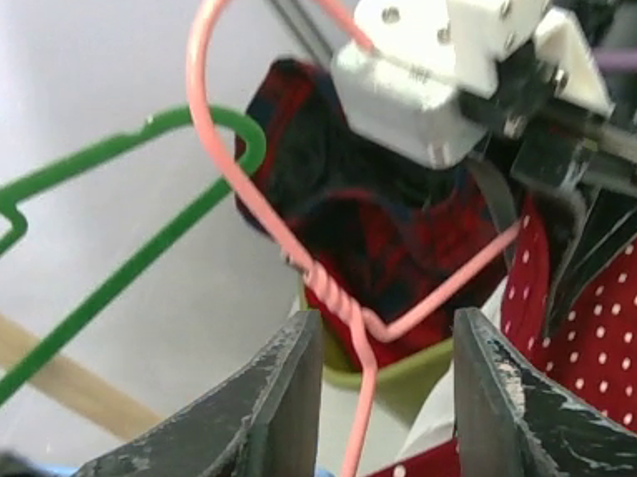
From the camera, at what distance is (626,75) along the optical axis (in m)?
0.227

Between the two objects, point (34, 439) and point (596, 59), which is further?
point (34, 439)

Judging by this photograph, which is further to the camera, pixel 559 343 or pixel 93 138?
pixel 93 138

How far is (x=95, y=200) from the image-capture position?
2.361ft

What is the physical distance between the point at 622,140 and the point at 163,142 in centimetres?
63.3

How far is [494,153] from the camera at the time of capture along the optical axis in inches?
9.19

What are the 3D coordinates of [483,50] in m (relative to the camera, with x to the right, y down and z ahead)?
(0.040, -0.046, 0.171)

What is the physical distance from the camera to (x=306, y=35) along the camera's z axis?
0.958 meters

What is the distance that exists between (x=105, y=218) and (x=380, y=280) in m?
0.279

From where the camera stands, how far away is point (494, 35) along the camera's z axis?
0.553ft

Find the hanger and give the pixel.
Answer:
(200,82)

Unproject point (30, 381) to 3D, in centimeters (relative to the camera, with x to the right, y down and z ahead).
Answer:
(-17.2, 8.7, 45.7)

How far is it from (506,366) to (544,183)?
12.7 centimetres

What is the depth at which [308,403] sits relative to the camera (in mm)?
117

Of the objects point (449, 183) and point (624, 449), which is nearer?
point (624, 449)

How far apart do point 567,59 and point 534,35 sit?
22mm

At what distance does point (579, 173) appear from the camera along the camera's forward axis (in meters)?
0.217

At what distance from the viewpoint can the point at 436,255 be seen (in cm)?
55.5
